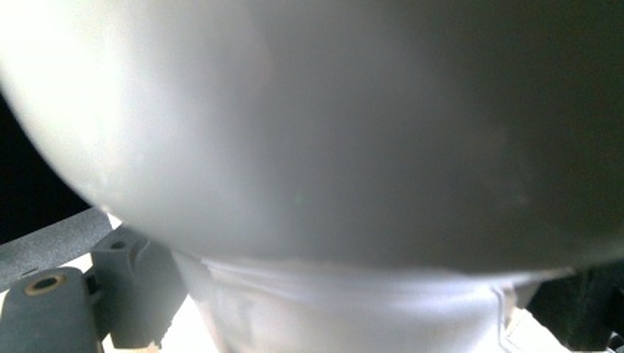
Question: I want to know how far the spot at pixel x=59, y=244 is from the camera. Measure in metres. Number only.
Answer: 1.28

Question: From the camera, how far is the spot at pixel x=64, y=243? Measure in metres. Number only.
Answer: 1.29

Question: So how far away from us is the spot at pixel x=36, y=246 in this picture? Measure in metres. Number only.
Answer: 1.25

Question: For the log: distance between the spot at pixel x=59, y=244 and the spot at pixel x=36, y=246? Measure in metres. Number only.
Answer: 0.07

